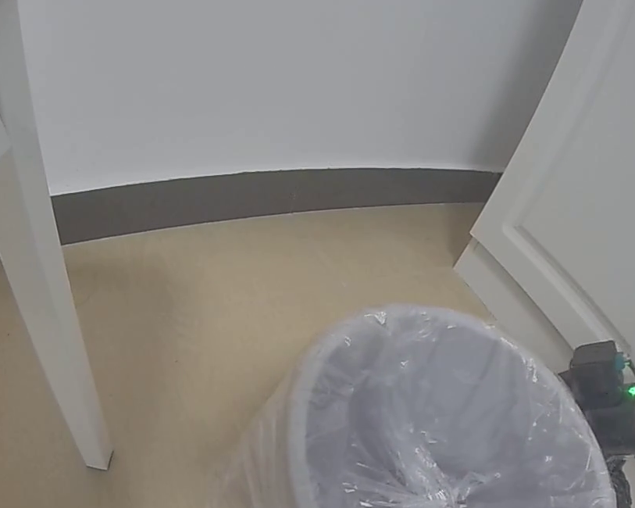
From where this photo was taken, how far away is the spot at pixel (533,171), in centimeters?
63.6 centimeters, roughly.

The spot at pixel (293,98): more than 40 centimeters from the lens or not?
yes

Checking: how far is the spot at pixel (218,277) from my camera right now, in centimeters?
Its depth is about 61.1 centimeters.

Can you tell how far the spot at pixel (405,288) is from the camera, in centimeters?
It's roughly 72.1 centimeters from the lens.

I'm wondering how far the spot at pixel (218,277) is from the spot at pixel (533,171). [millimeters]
About 518 millimeters, straight-line.

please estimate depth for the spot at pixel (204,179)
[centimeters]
Its depth is about 65.4 centimeters.

